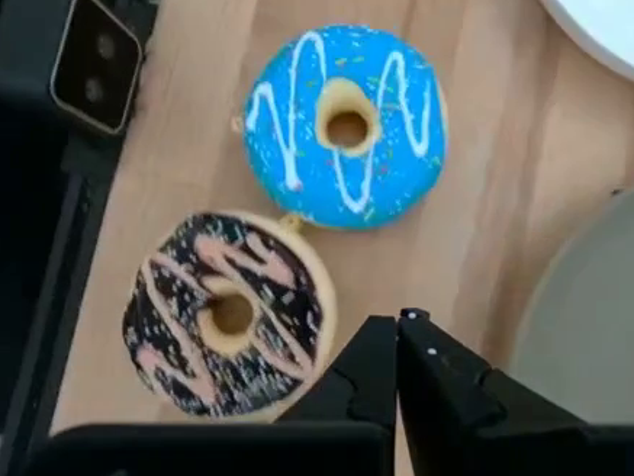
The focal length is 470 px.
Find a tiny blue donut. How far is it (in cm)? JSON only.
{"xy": [344, 70], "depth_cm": 17.6}
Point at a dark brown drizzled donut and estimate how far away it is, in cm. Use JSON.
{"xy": [216, 383], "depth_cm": 17.1}
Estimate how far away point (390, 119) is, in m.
0.175
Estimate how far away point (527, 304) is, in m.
0.199
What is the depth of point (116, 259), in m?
0.203
